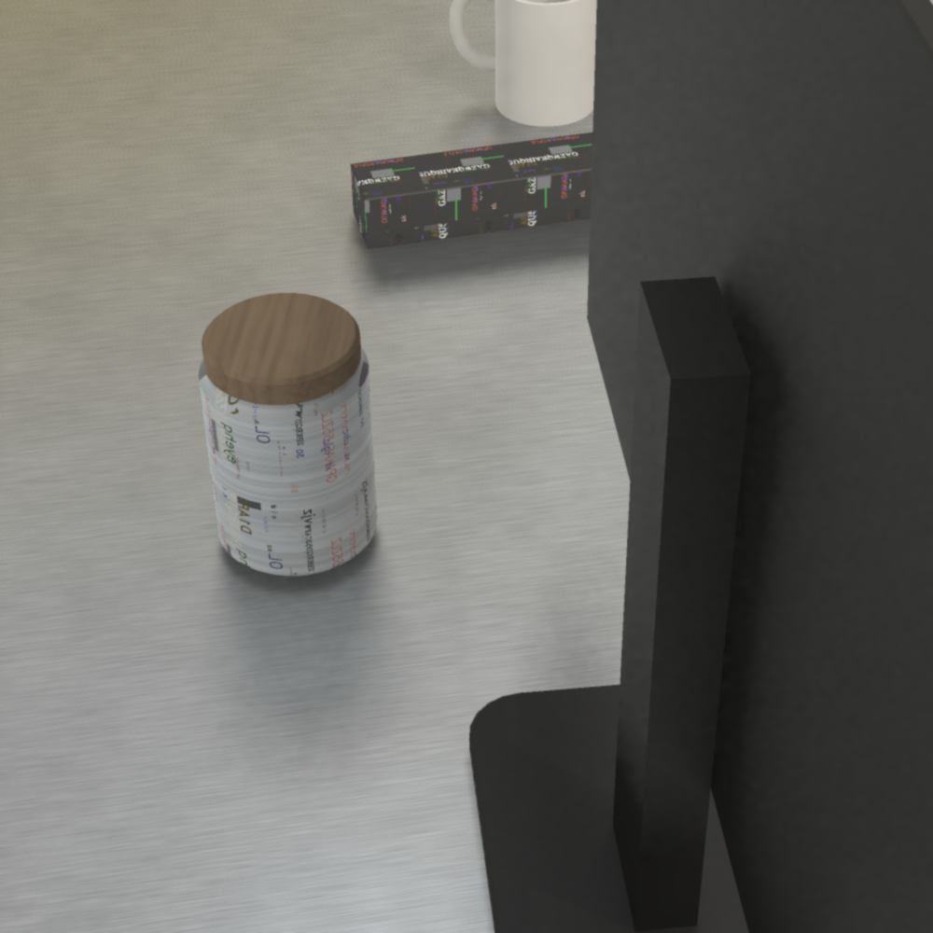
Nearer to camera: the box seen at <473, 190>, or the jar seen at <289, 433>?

The jar.

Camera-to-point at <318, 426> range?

88.2 centimetres.

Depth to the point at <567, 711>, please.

85.5 centimetres.

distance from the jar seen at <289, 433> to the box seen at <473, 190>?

33.3 centimetres.

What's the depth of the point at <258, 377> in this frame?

86.7 centimetres.

